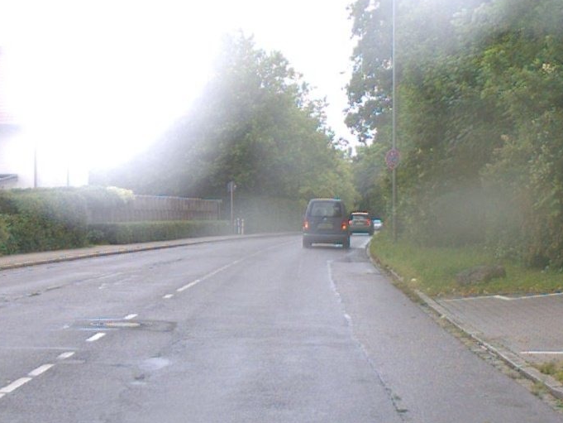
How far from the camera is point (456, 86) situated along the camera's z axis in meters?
31.8

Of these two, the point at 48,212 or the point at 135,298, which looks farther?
the point at 48,212

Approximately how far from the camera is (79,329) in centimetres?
1614

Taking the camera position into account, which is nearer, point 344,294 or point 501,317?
point 501,317

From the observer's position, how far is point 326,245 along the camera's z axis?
1997 inches

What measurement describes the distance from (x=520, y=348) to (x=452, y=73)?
2199 centimetres

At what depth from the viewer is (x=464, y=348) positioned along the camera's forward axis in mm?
14909

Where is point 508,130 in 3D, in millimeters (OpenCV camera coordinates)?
(5392, -1830, 31625)

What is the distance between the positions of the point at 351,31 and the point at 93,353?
5803 cm

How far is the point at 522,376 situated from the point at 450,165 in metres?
20.4

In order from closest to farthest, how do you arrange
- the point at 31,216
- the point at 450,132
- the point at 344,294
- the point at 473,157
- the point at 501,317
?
the point at 501,317
the point at 344,294
the point at 473,157
the point at 450,132
the point at 31,216

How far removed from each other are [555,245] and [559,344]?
8.98 m

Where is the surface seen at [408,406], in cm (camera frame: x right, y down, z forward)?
(100, 147, 1051)

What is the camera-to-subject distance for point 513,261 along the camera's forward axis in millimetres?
26930

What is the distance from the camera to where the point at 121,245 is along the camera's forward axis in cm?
5524

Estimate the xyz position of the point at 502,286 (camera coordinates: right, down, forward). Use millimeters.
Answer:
(3721, 1198, 22431)

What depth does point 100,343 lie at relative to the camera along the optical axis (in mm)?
14705

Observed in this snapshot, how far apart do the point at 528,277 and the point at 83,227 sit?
29.1 m

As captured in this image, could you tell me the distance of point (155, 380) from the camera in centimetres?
1183

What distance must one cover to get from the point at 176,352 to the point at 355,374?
242 centimetres

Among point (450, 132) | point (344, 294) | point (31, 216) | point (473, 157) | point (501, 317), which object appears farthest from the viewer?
point (31, 216)

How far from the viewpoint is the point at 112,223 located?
55240 millimetres

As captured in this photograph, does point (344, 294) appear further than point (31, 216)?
No
